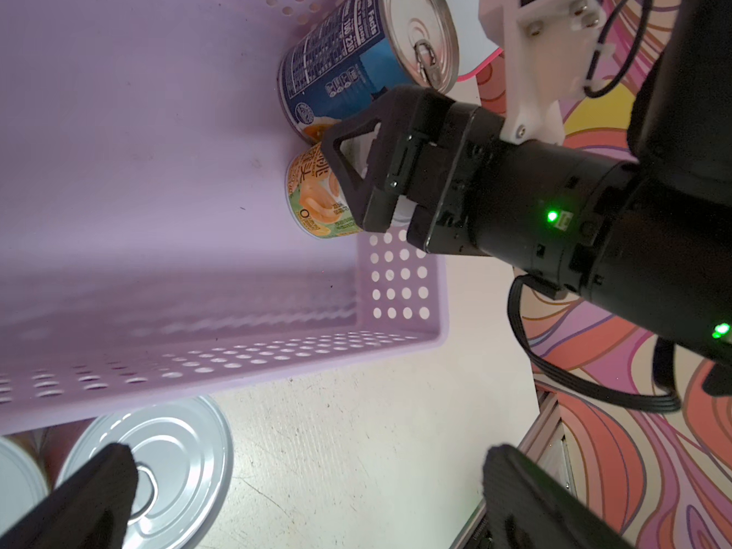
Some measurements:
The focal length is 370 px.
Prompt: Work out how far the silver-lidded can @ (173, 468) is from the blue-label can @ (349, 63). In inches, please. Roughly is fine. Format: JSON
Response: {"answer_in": 10}

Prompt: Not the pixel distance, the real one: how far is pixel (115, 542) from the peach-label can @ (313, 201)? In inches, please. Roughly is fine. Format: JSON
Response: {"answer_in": 9}

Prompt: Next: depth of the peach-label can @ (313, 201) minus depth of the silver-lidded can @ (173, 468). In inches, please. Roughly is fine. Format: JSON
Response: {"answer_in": 4}

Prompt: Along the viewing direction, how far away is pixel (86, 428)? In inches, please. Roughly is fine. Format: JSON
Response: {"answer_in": 5}

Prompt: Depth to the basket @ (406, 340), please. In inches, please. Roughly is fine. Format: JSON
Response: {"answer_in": 11}

